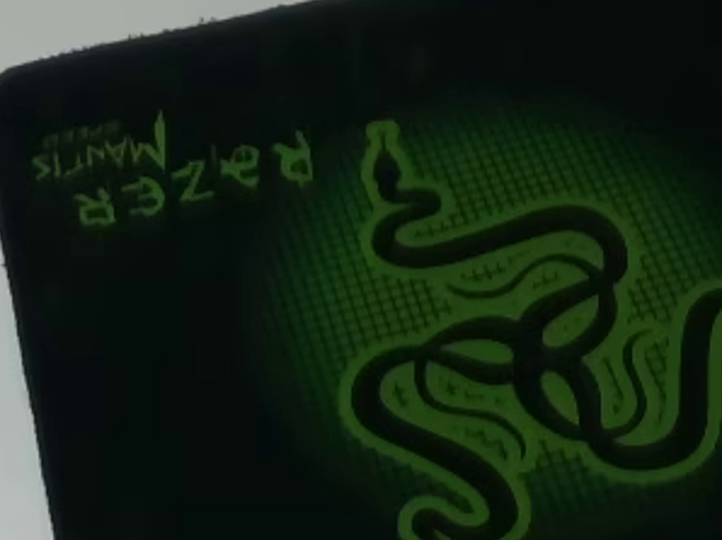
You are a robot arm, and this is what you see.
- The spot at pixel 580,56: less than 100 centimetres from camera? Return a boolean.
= True
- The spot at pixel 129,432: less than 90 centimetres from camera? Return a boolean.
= True
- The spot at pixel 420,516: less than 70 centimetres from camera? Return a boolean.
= True
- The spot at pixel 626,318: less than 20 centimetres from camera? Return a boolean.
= False
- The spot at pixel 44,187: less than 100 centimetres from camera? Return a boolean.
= True
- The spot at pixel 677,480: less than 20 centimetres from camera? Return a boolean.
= False
